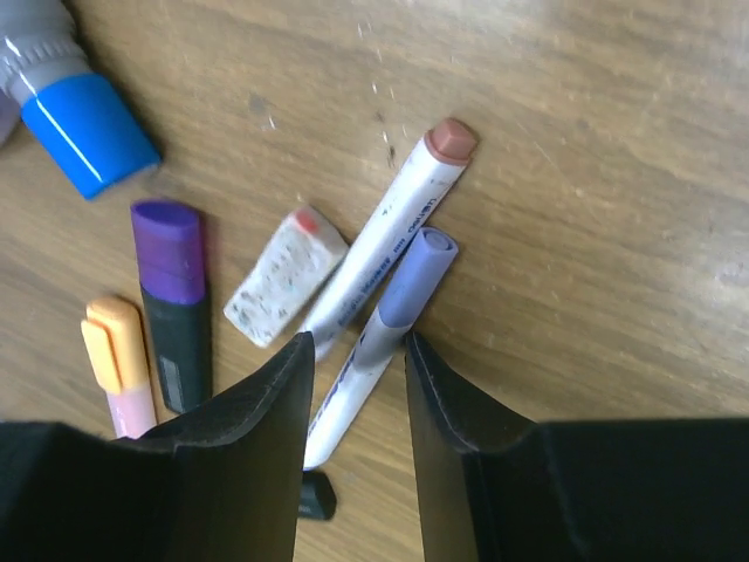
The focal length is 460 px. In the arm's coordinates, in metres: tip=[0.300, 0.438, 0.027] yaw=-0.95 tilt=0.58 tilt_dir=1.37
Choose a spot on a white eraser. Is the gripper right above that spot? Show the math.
White eraser: pixel (306, 248)
Going straight down, the gripper lands at: (359, 343)
Offset right in the picture ≈ -0.015 m
Offset up in the picture ≈ 0.033 m
Picture right, in the arm's axes = (cos(yaw), sin(yaw)) = (cos(-0.95), sin(-0.95)) = (0.582, -0.813)
Picture up, in the arm's axes = (-sin(yaw), cos(yaw)) = (0.813, 0.582)
Move = offset right × picture right + offset up × picture up = -0.015 × (0.582, -0.813) + 0.033 × (0.813, 0.582) = (0.018, 0.031) m
Goal = tip + move = (0.300, 0.438) + (0.018, 0.031) = (0.318, 0.469) m
Distance to move = √(0.018² + 0.031²) = 0.036 m
Lined up (within 0.02 m)? 0.036 ≥ 0.02, so no
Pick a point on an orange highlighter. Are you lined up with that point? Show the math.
Orange highlighter: pixel (112, 334)
Going straight down, the gripper lands at: (359, 343)
Offset right in the picture ≈ -0.117 m
Offset up in the picture ≈ -0.022 m
Picture right, in the arm's axes = (cos(yaw), sin(yaw)) = (cos(-0.95), sin(-0.95)) = (0.582, -0.813)
Picture up, in the arm's axes = (-sin(yaw), cos(yaw)) = (0.813, 0.582)
Move = offset right × picture right + offset up × picture up = -0.117 × (0.582, -0.813) + (-0.022) × (0.813, 0.582) = (-0.086, 0.082) m
Goal = tip + move = (0.300, 0.438) + (-0.086, 0.082) = (0.214, 0.520) m
Distance to move = √((-0.086)² + 0.082²) = 0.119 m
Lined up (within 0.02 m)? 0.119 ≥ 0.02, so no
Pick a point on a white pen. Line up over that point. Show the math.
White pen: pixel (433, 251)
Going straight down, the gripper lands at: (359, 343)
Offset right in the picture ≈ 0.024 m
Offset up in the picture ≈ 0.037 m
Picture right, in the arm's axes = (cos(yaw), sin(yaw)) = (cos(-0.95), sin(-0.95)) = (0.582, -0.813)
Picture up, in the arm's axes = (-sin(yaw), cos(yaw)) = (0.813, 0.582)
Move = offset right × picture right + offset up × picture up = 0.024 × (0.582, -0.813) + 0.037 × (0.813, 0.582) = (0.044, 0.002) m
Goal = tip + move = (0.300, 0.438) + (0.044, 0.002) = (0.344, 0.440) m
Distance to move = √(0.044² + 0.002²) = 0.044 m
Lined up to begin with (within 0.02 m)? 0.044 ≥ 0.02, so no
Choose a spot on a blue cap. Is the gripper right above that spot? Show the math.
Blue cap: pixel (78, 117)
Going straight down, the gripper lands at: (359, 343)
Offset right in the picture ≈ -0.082 m
Offset up in the picture ≈ 0.069 m
Picture right, in the arm's axes = (cos(yaw), sin(yaw)) = (cos(-0.95), sin(-0.95)) = (0.582, -0.813)
Picture up, in the arm's axes = (-sin(yaw), cos(yaw)) = (0.813, 0.582)
Move = offset right × picture right + offset up × picture up = -0.082 × (0.582, -0.813) + 0.069 × (0.813, 0.582) = (0.008, 0.107) m
Goal = tip + move = (0.300, 0.438) + (0.008, 0.107) = (0.308, 0.545) m
Distance to move = √(0.008² + 0.107²) = 0.107 m
Lined up (within 0.02 m)? 0.107 ≥ 0.02, so no
